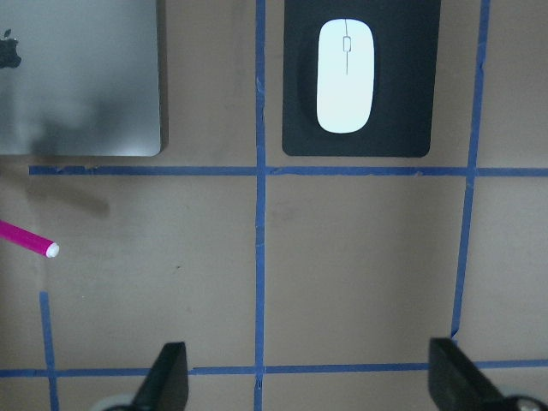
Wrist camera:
Left of the end effector or right of it, where's the mouse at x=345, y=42?
Right, that's it.
How far up or down in the gripper frame must the TCP shift to be aligned with the mouse?
19.4 centimeters up in the tool frame.
What's the z-distance of the mouse from the camera?
Maybe 40.0 centimeters.
